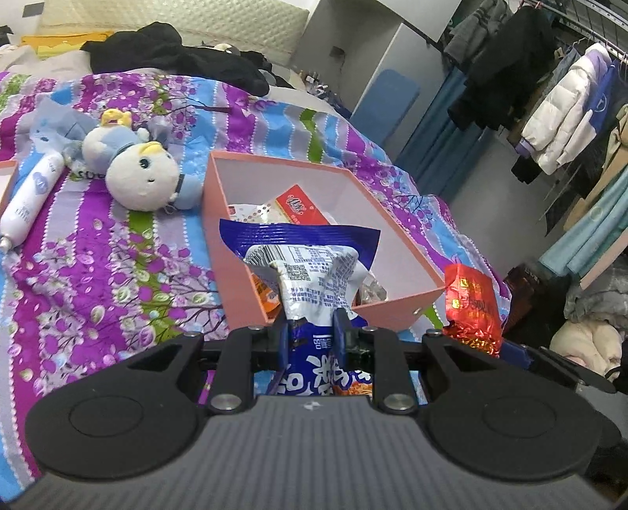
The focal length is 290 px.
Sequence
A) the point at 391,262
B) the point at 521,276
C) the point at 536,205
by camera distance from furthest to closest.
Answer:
the point at 536,205 > the point at 521,276 > the point at 391,262

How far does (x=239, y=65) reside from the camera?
90.4 cm

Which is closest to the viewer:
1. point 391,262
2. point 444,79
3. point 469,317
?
point 469,317

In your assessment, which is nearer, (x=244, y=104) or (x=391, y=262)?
(x=391, y=262)

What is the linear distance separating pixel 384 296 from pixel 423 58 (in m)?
2.111

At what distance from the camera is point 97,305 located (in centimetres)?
28.2

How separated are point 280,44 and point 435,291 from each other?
2.013m

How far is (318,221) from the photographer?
44.0cm

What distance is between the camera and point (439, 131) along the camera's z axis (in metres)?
2.218

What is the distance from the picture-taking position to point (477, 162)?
6.809ft

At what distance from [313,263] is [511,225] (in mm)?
2277

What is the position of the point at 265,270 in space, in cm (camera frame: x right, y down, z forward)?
(-2.6, 1.3, 15.6)

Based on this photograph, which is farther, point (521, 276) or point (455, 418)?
point (521, 276)

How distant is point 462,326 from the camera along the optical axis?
0.189 meters

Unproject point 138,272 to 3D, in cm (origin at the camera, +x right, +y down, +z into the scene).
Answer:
(-25.2, 3.7, 36.9)

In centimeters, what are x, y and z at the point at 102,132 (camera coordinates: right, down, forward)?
(-37.8, -20.6, 39.5)

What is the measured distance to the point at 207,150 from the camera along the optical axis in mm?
670

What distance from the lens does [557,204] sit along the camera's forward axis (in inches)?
39.82

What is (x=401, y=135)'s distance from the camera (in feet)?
7.655

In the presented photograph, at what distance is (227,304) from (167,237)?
16.8 cm

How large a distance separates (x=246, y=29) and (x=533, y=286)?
7.920 feet

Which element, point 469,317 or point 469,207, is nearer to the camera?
point 469,317

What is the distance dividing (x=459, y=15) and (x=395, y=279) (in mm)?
2294
